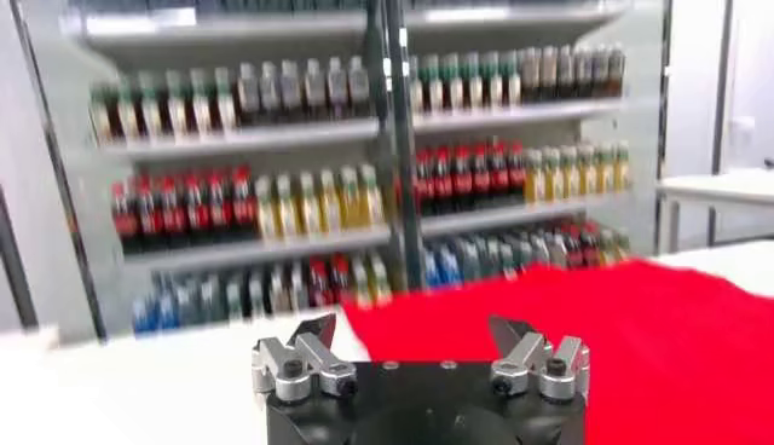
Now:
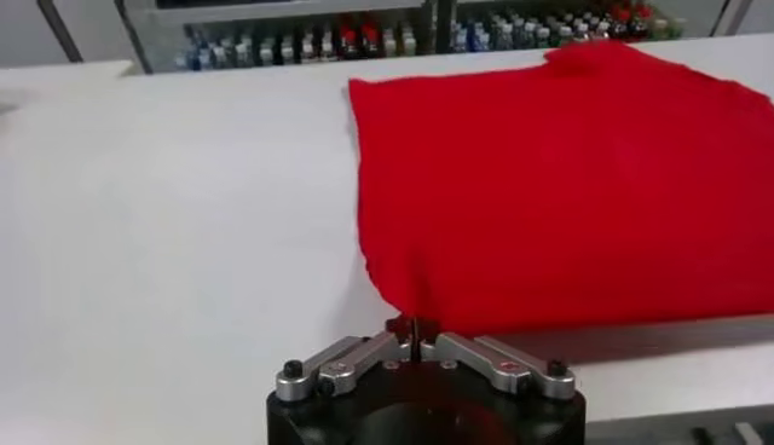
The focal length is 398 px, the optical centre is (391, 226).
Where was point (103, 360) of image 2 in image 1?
out of view
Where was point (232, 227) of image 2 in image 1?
out of view
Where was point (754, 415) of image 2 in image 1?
out of view
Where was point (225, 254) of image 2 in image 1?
out of view
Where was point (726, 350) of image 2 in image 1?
out of view
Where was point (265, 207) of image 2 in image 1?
out of view
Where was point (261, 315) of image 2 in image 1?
out of view
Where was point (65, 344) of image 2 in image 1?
out of view
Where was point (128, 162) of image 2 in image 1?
out of view
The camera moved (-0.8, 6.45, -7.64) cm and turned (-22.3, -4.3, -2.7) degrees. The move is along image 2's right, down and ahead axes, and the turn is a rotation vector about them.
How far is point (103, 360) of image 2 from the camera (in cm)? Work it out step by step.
Same point in image 1: out of view, so can't triangulate
Depth by eye ≈ 27.3 cm
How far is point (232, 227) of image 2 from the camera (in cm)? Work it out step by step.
Same point in image 1: out of view, so can't triangulate
Depth by eye ≈ 36.5 cm
